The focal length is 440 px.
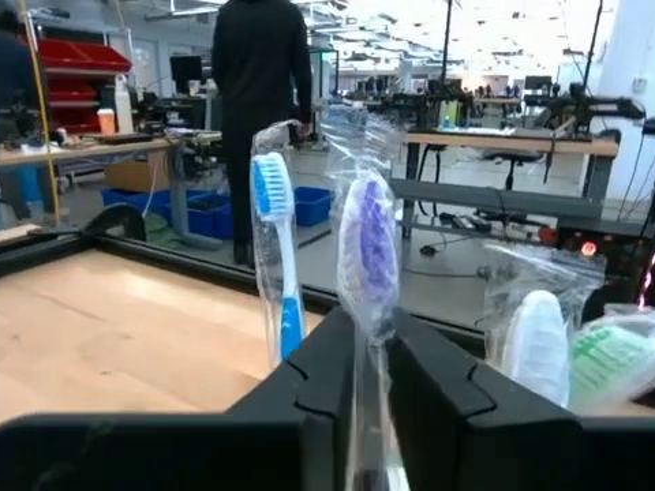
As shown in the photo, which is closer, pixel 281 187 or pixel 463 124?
pixel 281 187

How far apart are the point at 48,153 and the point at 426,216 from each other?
2.38m

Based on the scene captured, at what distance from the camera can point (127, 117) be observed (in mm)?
2770

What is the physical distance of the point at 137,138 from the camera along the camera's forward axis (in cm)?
256.1

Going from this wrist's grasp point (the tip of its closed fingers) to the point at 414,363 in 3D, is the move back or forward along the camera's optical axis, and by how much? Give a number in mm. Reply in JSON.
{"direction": "back", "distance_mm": 31}

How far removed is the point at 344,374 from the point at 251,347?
0.32 meters

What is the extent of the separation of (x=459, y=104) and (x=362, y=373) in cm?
297.1

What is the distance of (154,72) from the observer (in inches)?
193.94

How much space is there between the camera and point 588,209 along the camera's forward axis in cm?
227.7

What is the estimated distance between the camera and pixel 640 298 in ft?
6.75

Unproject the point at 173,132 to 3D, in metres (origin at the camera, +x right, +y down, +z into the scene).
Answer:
(-0.993, -0.727, 2.835)

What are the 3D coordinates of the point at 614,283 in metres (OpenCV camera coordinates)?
(1.361, 0.178, 2.089)

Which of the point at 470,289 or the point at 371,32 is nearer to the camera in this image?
the point at 470,289

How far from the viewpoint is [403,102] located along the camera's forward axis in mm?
2770

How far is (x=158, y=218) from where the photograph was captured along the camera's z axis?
3.03 meters

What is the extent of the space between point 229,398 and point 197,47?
5.66 m

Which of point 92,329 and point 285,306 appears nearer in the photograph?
point 285,306

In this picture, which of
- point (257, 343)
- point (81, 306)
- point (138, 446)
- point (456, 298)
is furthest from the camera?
point (456, 298)

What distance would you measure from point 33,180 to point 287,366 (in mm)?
3874

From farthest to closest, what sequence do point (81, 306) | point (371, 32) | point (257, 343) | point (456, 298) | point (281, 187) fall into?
point (371, 32) > point (456, 298) > point (81, 306) > point (257, 343) > point (281, 187)

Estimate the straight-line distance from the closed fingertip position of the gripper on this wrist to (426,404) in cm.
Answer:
3.8

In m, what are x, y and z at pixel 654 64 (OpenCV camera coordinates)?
(2.495, -1.381, 3.370)

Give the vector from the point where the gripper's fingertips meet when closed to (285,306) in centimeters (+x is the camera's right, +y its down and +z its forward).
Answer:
(-2.8, 0.8, 8.4)

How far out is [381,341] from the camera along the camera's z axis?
3.70 inches

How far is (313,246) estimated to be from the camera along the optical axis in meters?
3.12

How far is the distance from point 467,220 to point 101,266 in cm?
263.4

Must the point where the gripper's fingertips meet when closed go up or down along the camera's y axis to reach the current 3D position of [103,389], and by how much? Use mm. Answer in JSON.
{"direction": "down", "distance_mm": 86}
